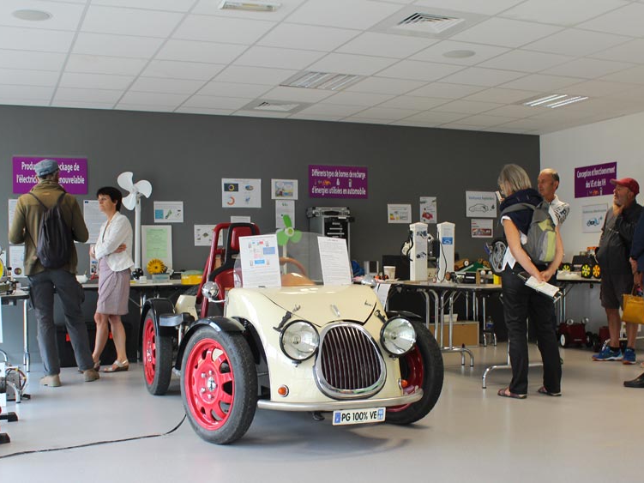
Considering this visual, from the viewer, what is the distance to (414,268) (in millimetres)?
7376

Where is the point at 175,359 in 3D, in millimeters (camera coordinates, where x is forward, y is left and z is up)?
(5308, 1025, -827)

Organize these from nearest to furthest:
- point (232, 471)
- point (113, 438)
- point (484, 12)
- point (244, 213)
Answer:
point (232, 471) < point (113, 438) < point (484, 12) < point (244, 213)

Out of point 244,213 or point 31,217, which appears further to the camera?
point 244,213

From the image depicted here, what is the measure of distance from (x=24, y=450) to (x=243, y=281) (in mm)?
1417

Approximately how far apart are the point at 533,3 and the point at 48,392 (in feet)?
14.3

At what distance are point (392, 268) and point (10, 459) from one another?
4.44m

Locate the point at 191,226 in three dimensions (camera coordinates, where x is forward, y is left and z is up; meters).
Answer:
(8.62, 1.48, 0.18)

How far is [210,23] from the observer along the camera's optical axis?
5316mm

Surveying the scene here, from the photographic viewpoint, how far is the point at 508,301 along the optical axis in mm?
5188

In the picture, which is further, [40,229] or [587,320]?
[587,320]

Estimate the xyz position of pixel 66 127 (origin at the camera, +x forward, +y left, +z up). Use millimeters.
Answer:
(8155, 2744, 1224)

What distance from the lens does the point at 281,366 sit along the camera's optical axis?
368 centimetres

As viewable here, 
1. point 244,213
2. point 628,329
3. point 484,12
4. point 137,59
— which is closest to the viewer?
point 484,12

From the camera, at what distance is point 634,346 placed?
792 cm

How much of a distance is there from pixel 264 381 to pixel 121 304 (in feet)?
9.80

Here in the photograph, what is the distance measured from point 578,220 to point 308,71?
14.9 ft

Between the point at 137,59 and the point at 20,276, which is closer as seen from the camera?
the point at 137,59

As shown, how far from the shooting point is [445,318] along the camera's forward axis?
8.49 metres

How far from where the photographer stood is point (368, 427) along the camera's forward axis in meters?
4.35

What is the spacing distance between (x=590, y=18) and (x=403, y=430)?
3.14 m

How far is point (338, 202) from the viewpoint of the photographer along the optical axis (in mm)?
9305

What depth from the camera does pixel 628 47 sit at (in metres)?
6.03
